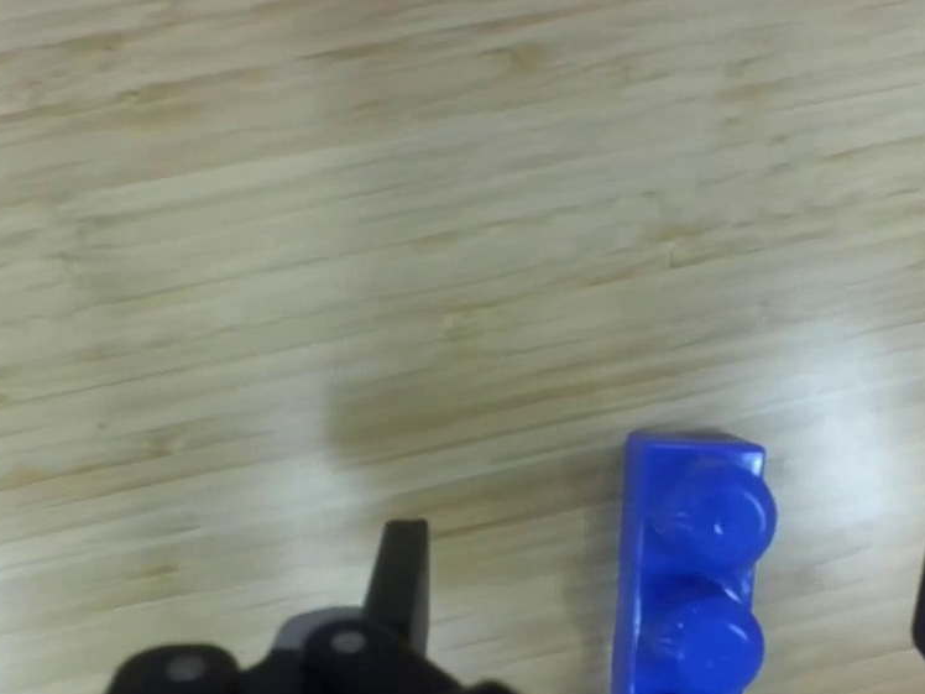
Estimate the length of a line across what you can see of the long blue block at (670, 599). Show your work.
Actual size ≈ 3.4 cm
Edges: (619, 596), (752, 605)
Size in the image = sqrt((752 - 619)^2 + (605 - 596)^2) = 133 px
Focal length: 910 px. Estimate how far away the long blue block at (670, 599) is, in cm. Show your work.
Depth = focal length * actual size / size in the image = 910 * 3.4 / 133 = 23.3 cm
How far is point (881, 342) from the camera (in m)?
0.245
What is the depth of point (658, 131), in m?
0.231
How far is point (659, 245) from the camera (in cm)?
23.5
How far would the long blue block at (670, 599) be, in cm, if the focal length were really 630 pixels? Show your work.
Depth = focal length * actual size / size in the image = 630 * 3.4 / 133 = 16.1 cm
